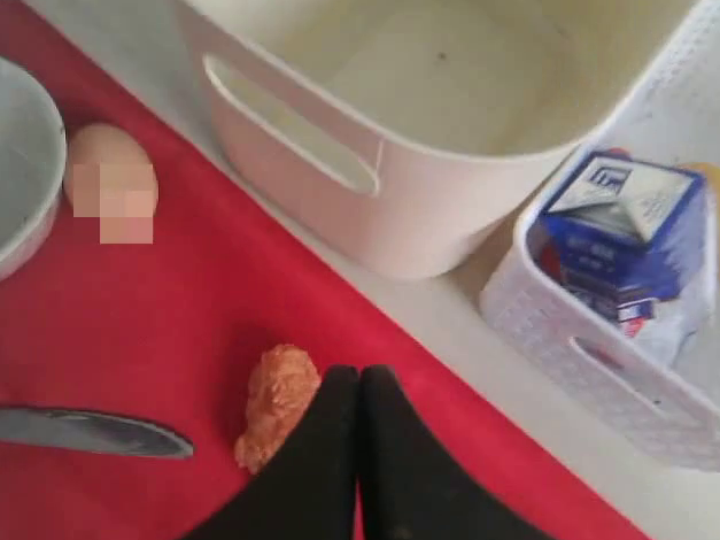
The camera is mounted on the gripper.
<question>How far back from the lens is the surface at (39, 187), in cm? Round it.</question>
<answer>I'd estimate 29 cm.</answer>
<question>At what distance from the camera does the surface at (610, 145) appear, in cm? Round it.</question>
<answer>The surface at (610, 145) sits about 33 cm away.</answer>
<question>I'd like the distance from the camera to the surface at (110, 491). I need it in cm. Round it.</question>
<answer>The depth is 24 cm.</answer>
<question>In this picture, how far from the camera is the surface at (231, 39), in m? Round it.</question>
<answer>Roughly 0.18 m from the viewpoint.</answer>
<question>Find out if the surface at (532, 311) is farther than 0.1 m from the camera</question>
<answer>yes</answer>
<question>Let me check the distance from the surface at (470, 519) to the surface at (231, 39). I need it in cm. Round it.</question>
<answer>Estimated: 16 cm.</answer>
